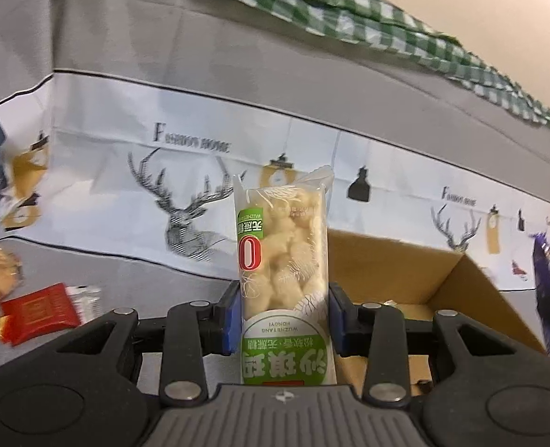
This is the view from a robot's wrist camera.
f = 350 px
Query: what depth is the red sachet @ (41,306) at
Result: Approximately 276 mm
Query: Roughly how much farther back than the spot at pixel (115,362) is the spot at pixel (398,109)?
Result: Approximately 557 mm
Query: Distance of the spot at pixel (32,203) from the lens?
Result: Approximately 383 mm
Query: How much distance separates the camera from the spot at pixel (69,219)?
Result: Approximately 394 mm
